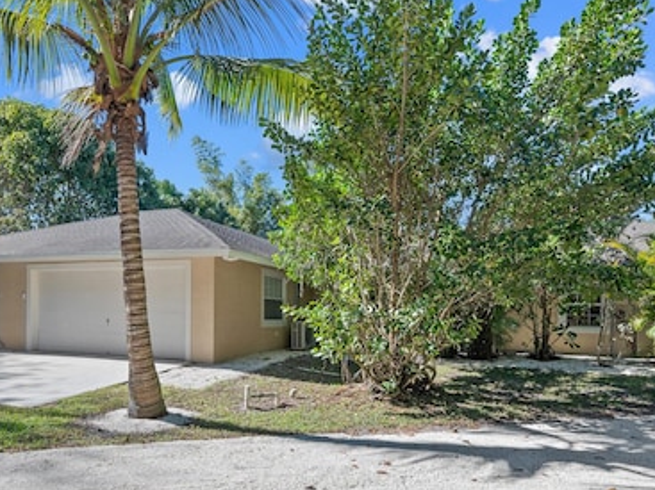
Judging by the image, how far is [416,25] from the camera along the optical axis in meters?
6.67

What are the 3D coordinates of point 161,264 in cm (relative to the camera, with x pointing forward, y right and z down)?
(1305, -359, 43)

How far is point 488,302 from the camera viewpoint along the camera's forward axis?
337 inches

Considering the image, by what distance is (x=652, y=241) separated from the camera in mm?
12300

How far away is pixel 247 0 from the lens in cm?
725

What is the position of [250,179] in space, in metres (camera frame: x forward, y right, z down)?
(37.10, -4.72, -4.14)

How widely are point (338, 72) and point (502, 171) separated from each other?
2559 millimetres

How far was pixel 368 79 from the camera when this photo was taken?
7.31 m

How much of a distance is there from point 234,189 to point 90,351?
23.9 m

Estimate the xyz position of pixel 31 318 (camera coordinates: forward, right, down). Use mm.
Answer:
(14492, -7020, 1749)

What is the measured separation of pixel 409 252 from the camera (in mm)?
8199

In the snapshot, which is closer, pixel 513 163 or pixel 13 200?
pixel 513 163

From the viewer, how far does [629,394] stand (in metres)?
9.24

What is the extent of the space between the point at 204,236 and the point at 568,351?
992 centimetres

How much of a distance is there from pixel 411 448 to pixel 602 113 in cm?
499

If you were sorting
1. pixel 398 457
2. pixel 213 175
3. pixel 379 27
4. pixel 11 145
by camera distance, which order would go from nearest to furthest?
1. pixel 398 457
2. pixel 379 27
3. pixel 11 145
4. pixel 213 175

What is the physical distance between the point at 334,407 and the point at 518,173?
4.11 meters

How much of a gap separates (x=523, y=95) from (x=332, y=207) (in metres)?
3.01

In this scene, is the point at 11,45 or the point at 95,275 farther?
the point at 95,275

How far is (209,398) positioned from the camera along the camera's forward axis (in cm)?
875

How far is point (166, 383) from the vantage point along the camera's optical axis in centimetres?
993

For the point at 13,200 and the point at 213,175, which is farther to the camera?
the point at 213,175

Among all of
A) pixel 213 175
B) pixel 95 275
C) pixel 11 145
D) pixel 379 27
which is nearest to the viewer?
pixel 379 27
